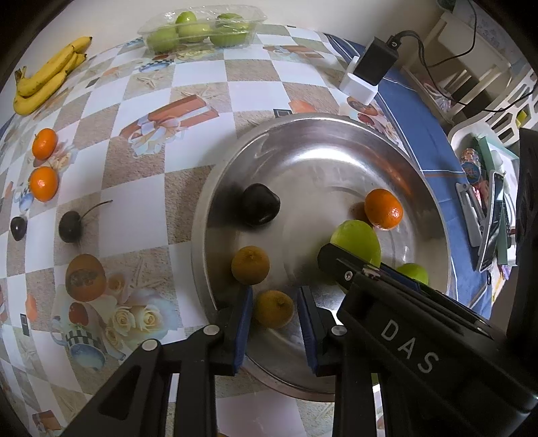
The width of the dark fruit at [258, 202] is 1.1 in.
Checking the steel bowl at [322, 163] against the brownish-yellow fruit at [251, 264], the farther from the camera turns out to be the steel bowl.
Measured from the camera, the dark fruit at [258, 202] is 5.5 in away.
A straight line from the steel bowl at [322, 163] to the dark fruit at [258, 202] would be 3.2 in long.
